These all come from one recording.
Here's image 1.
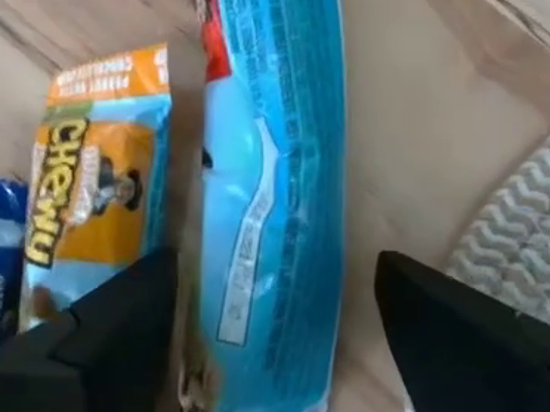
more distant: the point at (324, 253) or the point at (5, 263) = The point at (5, 263).
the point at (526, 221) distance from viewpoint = 11cm.
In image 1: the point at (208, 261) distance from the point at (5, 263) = 6cm.
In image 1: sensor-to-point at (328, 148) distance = 9cm.
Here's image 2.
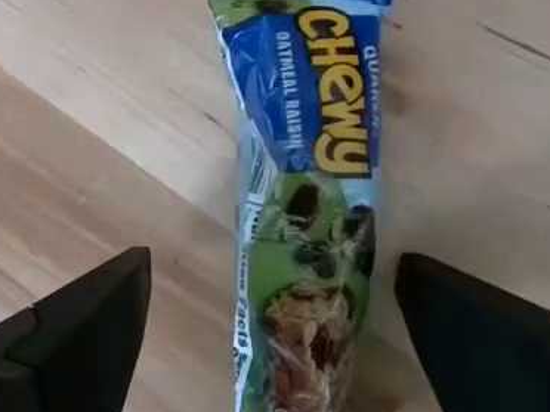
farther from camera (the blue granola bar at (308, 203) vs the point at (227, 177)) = The point at (227, 177).
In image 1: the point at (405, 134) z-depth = 11cm.
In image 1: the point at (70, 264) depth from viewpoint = 10cm.
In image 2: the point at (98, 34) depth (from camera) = 11cm.
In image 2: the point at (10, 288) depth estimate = 12cm.
